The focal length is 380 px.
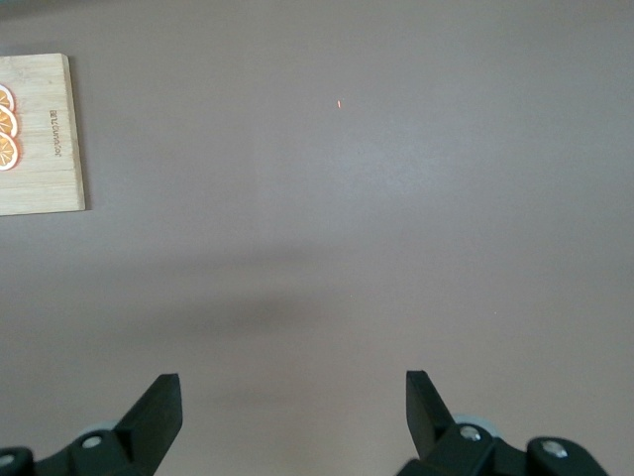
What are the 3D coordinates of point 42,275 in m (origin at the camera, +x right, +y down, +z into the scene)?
(-0.456, 0.058, 0.623)

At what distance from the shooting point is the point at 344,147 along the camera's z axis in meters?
0.59

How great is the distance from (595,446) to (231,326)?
634 millimetres

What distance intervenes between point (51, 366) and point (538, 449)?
0.76 m

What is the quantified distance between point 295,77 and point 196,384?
519 mm

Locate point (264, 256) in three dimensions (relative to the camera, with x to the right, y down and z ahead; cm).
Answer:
(-8.8, 2.7, 61.2)

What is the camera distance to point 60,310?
629mm

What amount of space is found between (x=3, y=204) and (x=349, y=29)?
60.3 cm

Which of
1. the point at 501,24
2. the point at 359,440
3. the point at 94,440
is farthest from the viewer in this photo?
the point at 359,440

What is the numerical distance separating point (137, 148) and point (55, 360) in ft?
1.25

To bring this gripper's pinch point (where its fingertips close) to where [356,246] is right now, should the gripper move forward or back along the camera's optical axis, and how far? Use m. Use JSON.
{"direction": "forward", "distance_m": 0.443}

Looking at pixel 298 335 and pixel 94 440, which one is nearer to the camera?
pixel 94 440

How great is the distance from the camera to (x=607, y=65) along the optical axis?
0.57 metres

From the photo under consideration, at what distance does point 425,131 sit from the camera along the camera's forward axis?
586 millimetres

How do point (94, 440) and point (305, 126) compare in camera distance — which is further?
point (305, 126)

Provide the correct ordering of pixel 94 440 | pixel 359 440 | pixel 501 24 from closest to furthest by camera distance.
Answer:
pixel 94 440 < pixel 501 24 < pixel 359 440

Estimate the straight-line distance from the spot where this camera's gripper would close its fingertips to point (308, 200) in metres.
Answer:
0.45

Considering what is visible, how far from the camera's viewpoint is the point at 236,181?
1.971ft

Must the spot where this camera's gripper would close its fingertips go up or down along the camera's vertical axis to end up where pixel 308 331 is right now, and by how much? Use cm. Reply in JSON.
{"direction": "down", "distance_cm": 9.0}

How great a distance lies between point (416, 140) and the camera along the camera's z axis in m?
0.59

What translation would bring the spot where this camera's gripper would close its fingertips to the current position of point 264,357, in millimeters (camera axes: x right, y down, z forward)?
(-80, 134, 465)

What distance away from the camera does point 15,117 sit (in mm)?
582

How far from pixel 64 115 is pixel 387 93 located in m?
0.49

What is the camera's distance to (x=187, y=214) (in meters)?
0.61

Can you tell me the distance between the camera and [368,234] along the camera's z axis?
60.4cm

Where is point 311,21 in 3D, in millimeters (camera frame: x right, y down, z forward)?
(-12, -329, 574)
